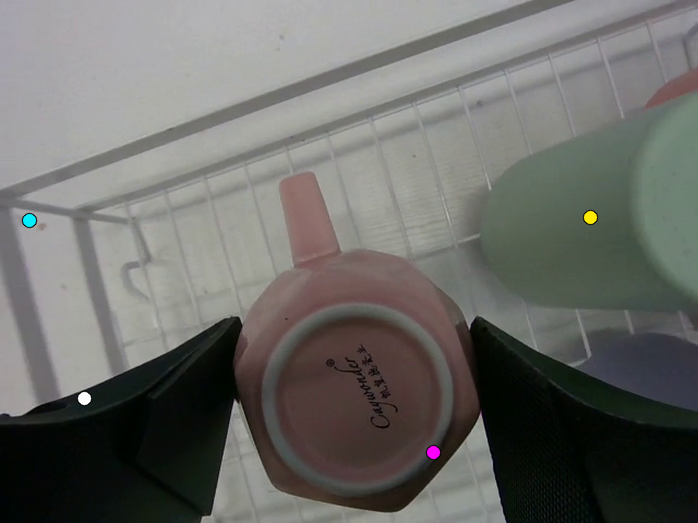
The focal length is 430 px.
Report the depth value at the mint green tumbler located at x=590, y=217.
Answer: The mint green tumbler located at x=590, y=217 is at a depth of 5.1 in.
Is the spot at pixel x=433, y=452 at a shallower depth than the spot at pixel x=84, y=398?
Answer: no
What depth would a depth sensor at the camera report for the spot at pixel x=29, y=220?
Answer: From the look of it, the spot at pixel x=29, y=220 is 12.2 in from the camera.
